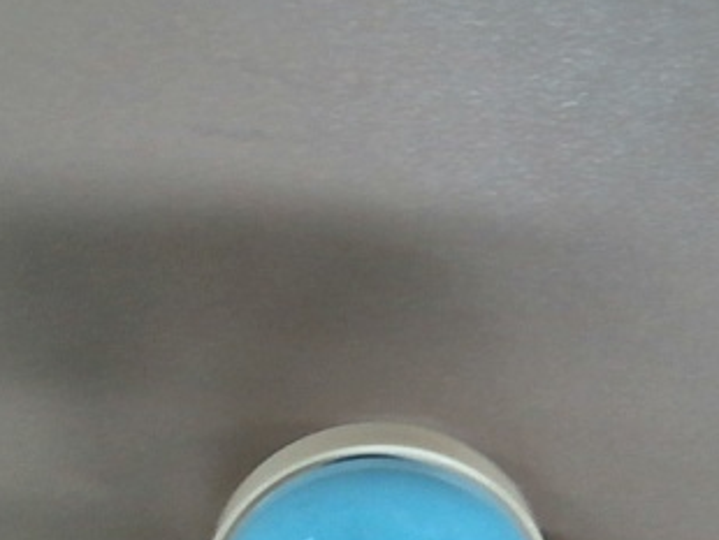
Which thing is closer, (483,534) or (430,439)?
(483,534)

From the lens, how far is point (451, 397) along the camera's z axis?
0.163 metres

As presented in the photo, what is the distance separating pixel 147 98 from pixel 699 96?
0.097 m

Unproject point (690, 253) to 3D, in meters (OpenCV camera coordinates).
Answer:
(0.060, -0.003, 0.159)

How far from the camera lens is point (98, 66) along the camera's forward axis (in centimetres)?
15.7

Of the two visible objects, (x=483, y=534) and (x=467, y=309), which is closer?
(x=483, y=534)

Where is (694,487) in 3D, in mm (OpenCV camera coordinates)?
(62, 41, 164)

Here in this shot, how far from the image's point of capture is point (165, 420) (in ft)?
0.540

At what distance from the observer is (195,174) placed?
159 mm

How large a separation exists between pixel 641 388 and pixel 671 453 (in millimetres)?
14

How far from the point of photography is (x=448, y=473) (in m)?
0.145

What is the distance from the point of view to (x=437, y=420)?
0.164 metres

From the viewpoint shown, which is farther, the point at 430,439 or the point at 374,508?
the point at 430,439

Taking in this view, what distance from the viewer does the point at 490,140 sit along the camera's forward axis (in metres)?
0.158

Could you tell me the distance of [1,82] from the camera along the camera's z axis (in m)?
0.158

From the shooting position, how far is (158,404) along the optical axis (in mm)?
164

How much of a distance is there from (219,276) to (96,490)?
1.81 inches

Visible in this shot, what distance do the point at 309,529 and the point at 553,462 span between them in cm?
5.2

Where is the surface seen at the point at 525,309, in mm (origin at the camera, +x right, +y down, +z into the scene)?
(30, 7, 161)

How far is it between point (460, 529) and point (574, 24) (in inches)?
3.44

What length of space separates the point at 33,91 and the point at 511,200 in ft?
0.281
